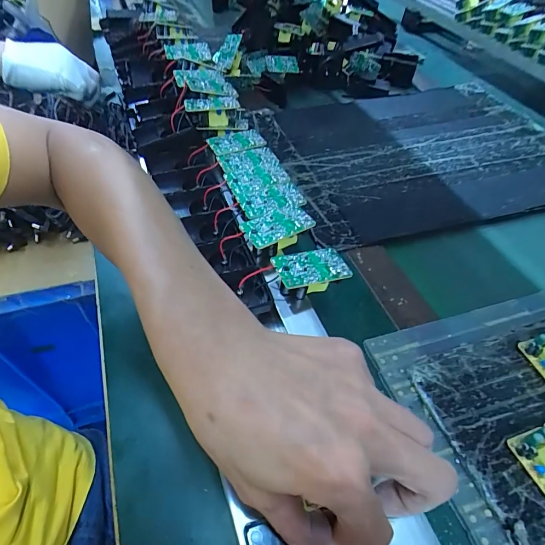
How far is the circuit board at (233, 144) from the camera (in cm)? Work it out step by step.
Opposite edges: (210, 148), (261, 136)
Actual span: about 6.1 cm
Span in the image = sqrt((261 - 210)^2 + (148 - 136)^2) = 52 px
Focal length: about 350 px
Distance = focal length * actual span / span in the image = 350 * 6.1 / 52 = 41.1 cm
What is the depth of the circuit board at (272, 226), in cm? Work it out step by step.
Opposite edges: (246, 239), (307, 213)
Actual span: about 6.2 cm
Span in the image = sqrt((307 - 246)^2 + (239 - 213)^2) = 66 px
Distance = focal length * actual span / span in the image = 350 * 6.2 / 66 = 32.9 cm
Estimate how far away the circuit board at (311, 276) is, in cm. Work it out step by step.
Opposite edges: (280, 286), (346, 263)
Actual span: about 6.1 cm
Span in the image = sqrt((346 - 280)^2 + (286 - 263)^2) = 70 px
Distance = focal length * actual span / span in the image = 350 * 6.1 / 70 = 30.5 cm
